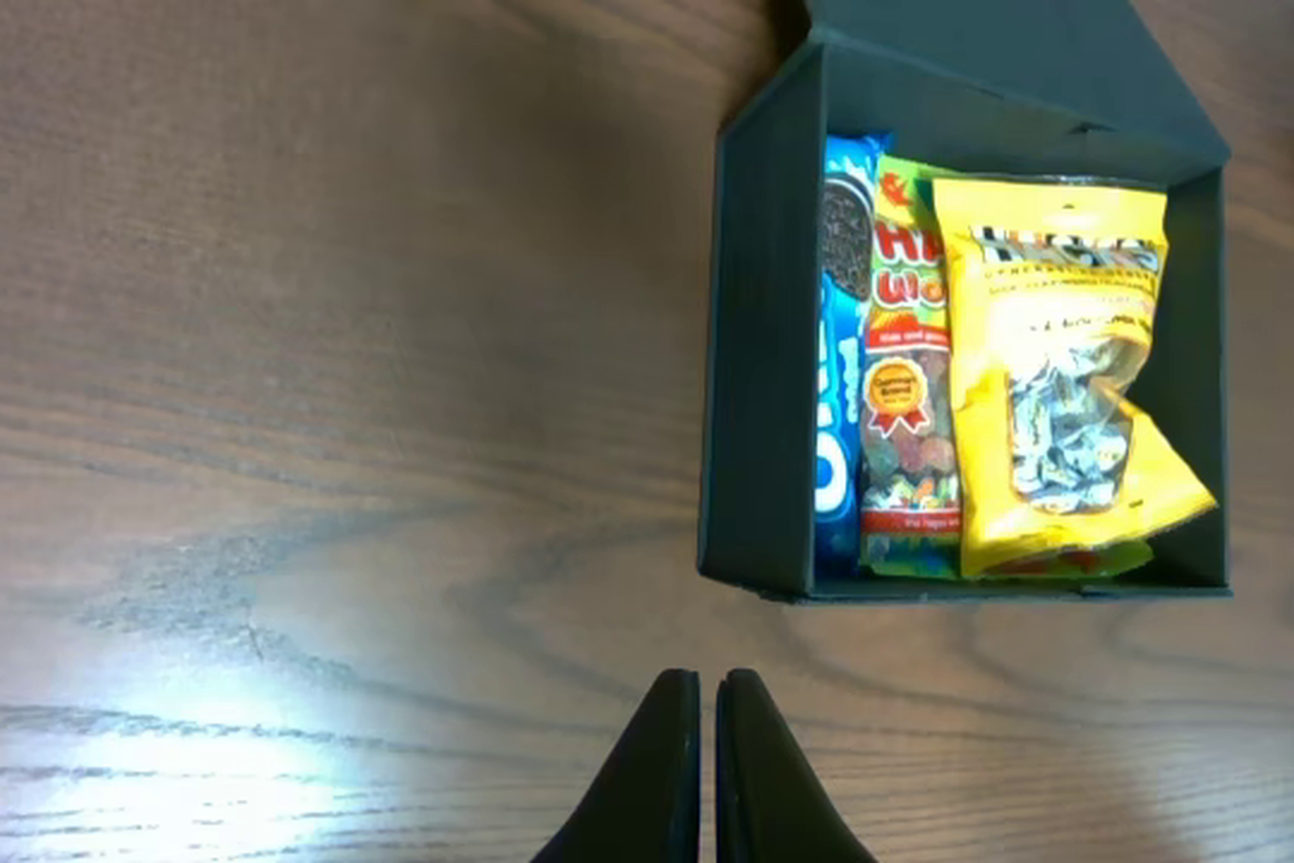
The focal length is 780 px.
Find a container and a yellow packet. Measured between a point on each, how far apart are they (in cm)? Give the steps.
Container: at (1019, 85), depth: about 28.5 cm
Yellow packet: at (1077, 480), depth: about 30.7 cm
Gap across the image: about 15.0 cm
Depth gap = 30.7 - 28.5 = 2.2 cm
Straight-line distance = sqrt(gap across the image^2 + depth gap^2) = sqrt(15.0^2 + 2.2^2) = 15.2 cm
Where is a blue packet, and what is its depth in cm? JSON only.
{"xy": [854, 154], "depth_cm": 29.2}
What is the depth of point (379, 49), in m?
0.275
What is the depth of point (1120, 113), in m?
0.303
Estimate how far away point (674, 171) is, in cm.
31.5
